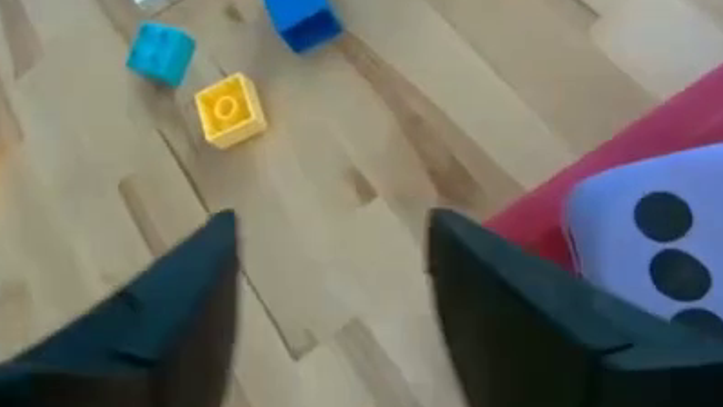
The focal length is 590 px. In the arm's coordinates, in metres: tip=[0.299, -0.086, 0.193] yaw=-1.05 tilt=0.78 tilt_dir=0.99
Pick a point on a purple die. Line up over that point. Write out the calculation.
Purple die: at (720, 242)
Going straight down, the gripper lands at: (484, 302)
Error right in the picture ≈ 0.084 m
Error up in the picture ≈ 0.012 m
Picture right, in the arm's axes = (cos(yaw), sin(yaw)) = (cos(-1.05), sin(-1.05)) = (0.498, -0.867)
Picture up, in the arm's axes = (-sin(yaw), cos(yaw)) = (0.867, 0.498)
Move = error right × picture right + error up × picture up = 0.084 × (0.498, -0.867) + 0.012 × (0.867, 0.498) = (0.052, -0.067) m
Target = tip + move = (0.299, -0.086) + (0.052, -0.067) = (0.351, -0.153) m
Length of the move = √(0.052² + (-0.067)²) = 0.085 m
Lined up to begin with (within 0.02 m)? 0.085 ≥ 0.02, so no
